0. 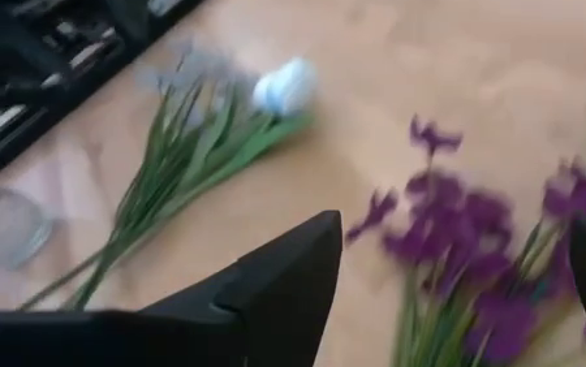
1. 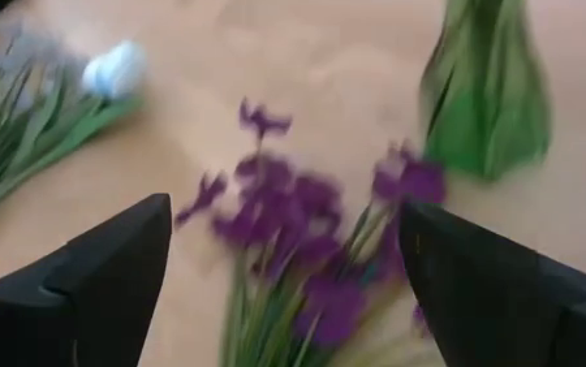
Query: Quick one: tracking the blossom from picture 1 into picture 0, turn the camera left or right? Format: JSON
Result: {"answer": "right"}
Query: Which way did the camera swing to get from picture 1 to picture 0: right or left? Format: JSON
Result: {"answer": "left"}
